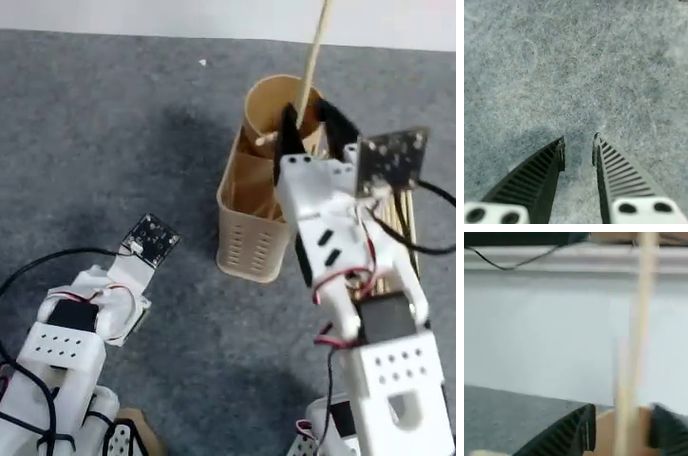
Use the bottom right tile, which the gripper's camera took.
In three-dimensional space, how far apart are the spot at (x=475, y=305) and the spot at (x=468, y=401)?
a: 120 mm
b: 173 mm
Answer:
b
In three-dimensional space, how far apart are the spot at (x=512, y=260) and the spot at (x=520, y=438)?
a: 490 mm
b: 263 mm
Answer:
b
In three-dimensional space, how far apart are the spot at (x=568, y=275) and the spot at (x=656, y=315)?
a: 304 mm
b: 643 mm
c: 144 mm
Answer:
c
Give the depth of the spot at (x=568, y=275) relative to the camera.
a: 672 mm
b: 1030 mm
c: 438 mm
Answer:
c
Looking at this photo, is the spot at (x=520, y=438) or the spot at (x=468, y=401) farther from where the picture was taken?
a: the spot at (x=468, y=401)
b: the spot at (x=520, y=438)
Answer:
a
Could you estimate how far the spot at (x=475, y=305) is from the camera?
a: 276 mm
b: 145 mm
c: 994 mm
d: 523 mm
Answer:
d
What is the distance between the camera and the spot at (x=656, y=315)?
a: 407 mm
b: 845 mm
Answer:
a
